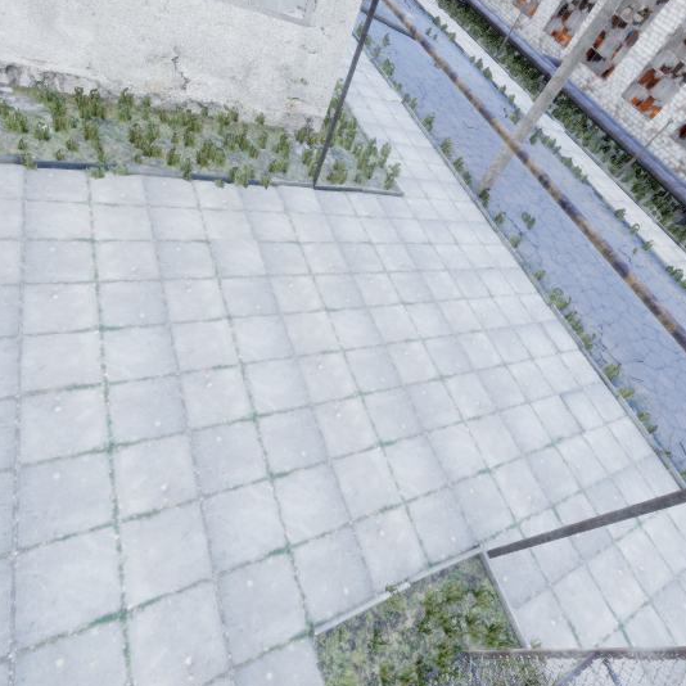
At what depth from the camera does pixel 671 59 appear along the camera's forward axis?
3641 centimetres

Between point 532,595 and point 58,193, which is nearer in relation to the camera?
point 532,595

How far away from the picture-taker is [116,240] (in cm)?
787

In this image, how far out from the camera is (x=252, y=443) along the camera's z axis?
6.60 meters

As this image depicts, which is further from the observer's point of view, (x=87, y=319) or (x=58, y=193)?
(x=58, y=193)

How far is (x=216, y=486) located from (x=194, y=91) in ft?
32.2

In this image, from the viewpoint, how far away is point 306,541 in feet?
19.9

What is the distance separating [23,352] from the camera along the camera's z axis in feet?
20.5

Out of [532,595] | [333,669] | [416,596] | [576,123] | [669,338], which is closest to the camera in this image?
[333,669]

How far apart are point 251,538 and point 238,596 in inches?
26.3

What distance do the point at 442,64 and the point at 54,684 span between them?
929 centimetres

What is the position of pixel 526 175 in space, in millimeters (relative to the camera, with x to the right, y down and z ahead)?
(7759, -7097, 16603)

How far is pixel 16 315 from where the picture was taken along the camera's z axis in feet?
21.4

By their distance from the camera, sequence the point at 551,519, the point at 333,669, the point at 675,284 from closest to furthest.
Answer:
the point at 333,669 < the point at 551,519 < the point at 675,284

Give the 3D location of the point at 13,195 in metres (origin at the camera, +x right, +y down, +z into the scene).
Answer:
(-5.93, -2.68, 7.67)

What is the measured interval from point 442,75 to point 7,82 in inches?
729

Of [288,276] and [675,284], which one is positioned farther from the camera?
[675,284]

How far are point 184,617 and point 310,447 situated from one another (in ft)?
8.74

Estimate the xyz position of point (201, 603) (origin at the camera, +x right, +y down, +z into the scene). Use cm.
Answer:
(-172, 318, 532)

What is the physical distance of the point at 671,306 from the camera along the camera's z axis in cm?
1440

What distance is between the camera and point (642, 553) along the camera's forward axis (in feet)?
25.9

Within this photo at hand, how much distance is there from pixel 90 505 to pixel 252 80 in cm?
1043

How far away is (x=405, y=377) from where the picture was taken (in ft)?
27.4
